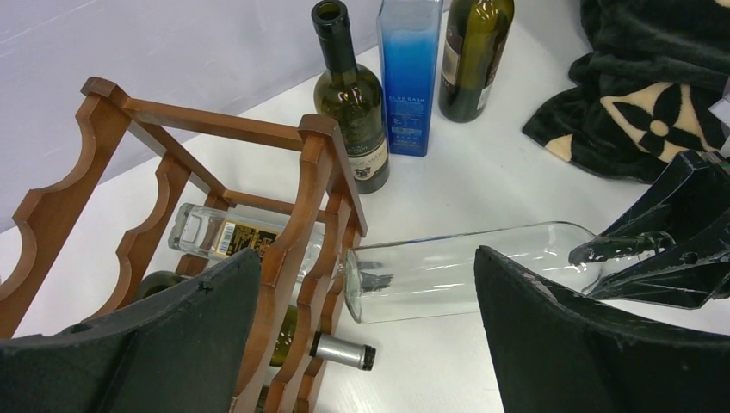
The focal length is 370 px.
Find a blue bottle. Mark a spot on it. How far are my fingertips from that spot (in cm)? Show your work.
Where the fingertips would meet: at (366, 254), depth ≈ 14.9 cm
Blue bottle: at (406, 138), depth ≈ 52.2 cm
Ahead = object depth - fingertip depth = 52.2 - 14.9 = 37.3 cm
Right of the fingertips ≈ 5.2 cm
Down from the fingertips ≈ -11.6 cm
Total distance = √(ahead² + right² + down²) = √(37.3² + 5.2² + (-11.6)²) = 39.4 cm
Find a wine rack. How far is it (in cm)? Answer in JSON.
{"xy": [113, 114], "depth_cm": 33.3}
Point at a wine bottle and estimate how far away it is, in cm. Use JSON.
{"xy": [211, 232], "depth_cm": 46.5}
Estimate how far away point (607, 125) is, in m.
0.503
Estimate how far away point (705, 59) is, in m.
0.412
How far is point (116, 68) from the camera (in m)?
0.479
